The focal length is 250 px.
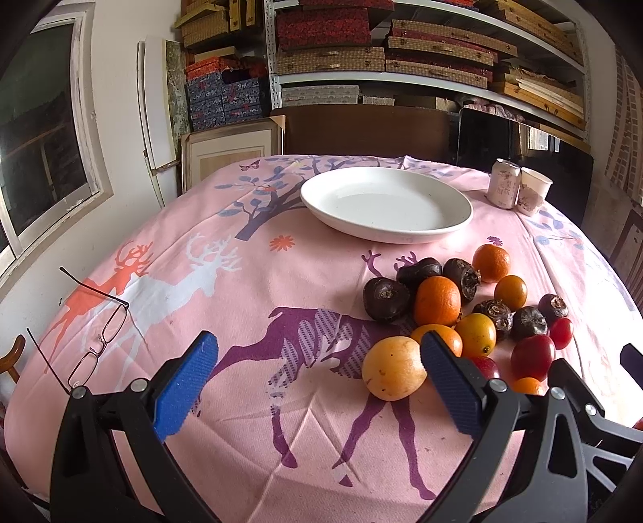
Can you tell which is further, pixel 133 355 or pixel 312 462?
pixel 133 355

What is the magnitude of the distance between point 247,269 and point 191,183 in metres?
1.30

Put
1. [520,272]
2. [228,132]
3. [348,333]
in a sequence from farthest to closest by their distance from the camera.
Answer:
1. [228,132]
2. [520,272]
3. [348,333]

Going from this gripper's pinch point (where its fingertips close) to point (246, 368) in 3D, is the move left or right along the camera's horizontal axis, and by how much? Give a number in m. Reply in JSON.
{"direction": "left", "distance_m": 0.054}

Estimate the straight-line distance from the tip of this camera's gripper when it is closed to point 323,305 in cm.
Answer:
9.0

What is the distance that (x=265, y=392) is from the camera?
0.508 ft

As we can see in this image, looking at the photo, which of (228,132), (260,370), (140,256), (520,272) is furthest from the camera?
(228,132)

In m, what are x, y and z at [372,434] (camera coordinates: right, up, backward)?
(0.034, -0.107, -0.127)

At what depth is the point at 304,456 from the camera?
117 millimetres

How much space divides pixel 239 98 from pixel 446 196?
4.328ft

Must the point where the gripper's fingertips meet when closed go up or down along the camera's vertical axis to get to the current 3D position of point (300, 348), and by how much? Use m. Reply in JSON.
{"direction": "down", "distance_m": 0.030}

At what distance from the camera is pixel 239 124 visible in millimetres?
1113

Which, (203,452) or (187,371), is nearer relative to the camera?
(187,371)

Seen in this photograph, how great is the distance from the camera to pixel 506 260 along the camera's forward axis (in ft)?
0.66

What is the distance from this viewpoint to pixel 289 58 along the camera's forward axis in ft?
2.95

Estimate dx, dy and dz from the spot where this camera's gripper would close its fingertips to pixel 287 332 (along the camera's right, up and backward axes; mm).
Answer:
(-25, -21, -67)

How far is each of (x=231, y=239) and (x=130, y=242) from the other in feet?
0.59

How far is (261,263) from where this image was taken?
0.27 m

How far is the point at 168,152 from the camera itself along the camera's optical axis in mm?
1176

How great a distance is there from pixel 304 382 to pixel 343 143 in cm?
117.3

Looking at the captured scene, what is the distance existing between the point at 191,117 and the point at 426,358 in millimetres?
1717

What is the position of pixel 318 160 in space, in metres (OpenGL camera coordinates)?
(-0.001, 0.258, -0.577)

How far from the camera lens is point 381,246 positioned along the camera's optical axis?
285 millimetres

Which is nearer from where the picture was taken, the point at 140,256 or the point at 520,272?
the point at 520,272

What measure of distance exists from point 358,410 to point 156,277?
0.852 feet

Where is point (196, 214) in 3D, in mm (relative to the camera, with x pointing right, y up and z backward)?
(-206, 85, -376)

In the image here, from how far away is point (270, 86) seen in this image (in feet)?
3.34
